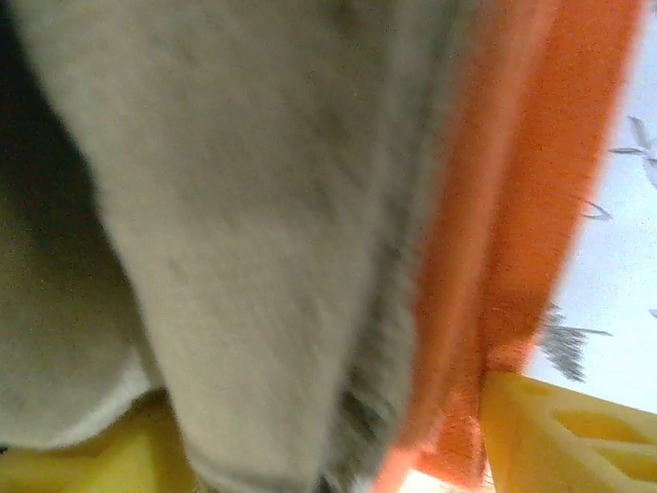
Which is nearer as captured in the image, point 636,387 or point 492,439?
point 492,439

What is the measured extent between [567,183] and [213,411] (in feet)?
0.28

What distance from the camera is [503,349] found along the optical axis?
94 mm

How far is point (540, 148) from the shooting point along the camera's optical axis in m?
0.09

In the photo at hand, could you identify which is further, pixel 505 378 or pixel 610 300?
pixel 610 300

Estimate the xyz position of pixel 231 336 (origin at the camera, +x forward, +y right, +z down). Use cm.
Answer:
(5.8, -1.5, 1.3)

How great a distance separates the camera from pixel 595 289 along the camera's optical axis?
106 mm

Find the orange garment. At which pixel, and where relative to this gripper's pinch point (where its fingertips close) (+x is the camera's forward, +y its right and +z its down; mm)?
(523,185), offset (-6, 40, -48)

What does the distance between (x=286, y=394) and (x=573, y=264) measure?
8.7 centimetres

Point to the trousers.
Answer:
[236,206]

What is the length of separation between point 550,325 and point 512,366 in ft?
0.09

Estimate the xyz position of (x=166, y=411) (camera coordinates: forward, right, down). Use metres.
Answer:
(0.077, -0.032, 0.032)

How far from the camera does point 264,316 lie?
0.189 feet

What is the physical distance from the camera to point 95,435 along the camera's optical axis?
6.5 cm

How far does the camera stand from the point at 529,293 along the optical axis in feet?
0.30

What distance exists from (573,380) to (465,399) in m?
0.04

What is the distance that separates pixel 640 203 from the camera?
0.324 ft

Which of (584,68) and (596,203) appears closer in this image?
(584,68)

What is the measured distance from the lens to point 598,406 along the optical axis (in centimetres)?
7.2
